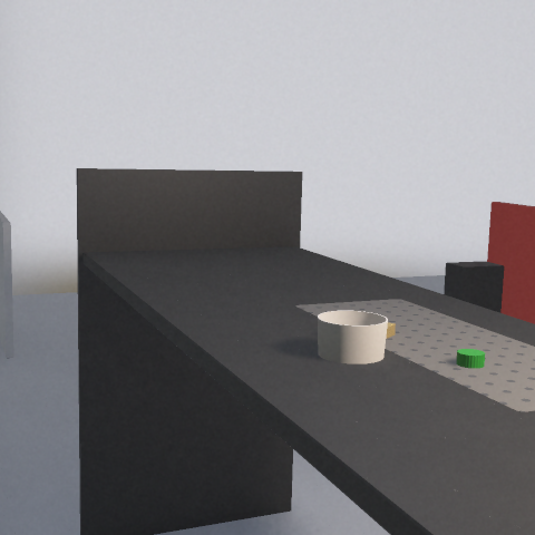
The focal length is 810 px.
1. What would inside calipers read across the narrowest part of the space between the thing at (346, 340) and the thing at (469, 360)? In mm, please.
98
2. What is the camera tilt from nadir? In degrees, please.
81
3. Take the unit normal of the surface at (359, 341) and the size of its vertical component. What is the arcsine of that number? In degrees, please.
3
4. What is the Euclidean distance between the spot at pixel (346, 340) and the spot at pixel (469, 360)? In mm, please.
168
